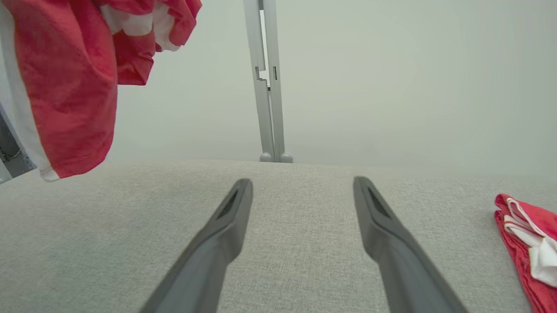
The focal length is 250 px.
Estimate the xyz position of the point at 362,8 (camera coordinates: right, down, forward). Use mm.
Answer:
(203, -358, 608)

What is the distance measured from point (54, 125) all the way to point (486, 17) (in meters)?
0.81

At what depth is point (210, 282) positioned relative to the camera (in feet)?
0.22

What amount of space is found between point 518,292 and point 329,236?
17.8 centimetres

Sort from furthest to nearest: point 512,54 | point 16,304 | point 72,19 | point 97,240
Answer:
point 512,54, point 97,240, point 16,304, point 72,19

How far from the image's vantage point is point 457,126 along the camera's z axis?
26.54 inches

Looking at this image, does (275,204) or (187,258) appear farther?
(275,204)

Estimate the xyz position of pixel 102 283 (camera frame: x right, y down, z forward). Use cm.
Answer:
(-17.4, 12.5, 24.8)

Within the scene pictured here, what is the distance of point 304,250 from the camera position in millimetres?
263

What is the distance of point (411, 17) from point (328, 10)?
0.660ft

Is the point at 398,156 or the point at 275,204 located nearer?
the point at 275,204

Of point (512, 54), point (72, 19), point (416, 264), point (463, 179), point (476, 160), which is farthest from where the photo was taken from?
point (476, 160)

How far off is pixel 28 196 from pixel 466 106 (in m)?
0.97

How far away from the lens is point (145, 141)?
0.91m

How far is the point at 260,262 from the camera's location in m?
0.25

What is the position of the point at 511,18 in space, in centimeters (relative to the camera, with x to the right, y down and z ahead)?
(54.5, -32.5, 54.8)

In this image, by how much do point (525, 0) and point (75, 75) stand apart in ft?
2.77

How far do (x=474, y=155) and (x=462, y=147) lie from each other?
4.6 cm

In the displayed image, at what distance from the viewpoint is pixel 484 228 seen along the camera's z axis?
0.896 feet

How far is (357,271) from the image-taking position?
235mm

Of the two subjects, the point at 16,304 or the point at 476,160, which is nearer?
the point at 16,304

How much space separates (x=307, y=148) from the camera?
2.611 ft

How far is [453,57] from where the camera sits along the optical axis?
1.995ft
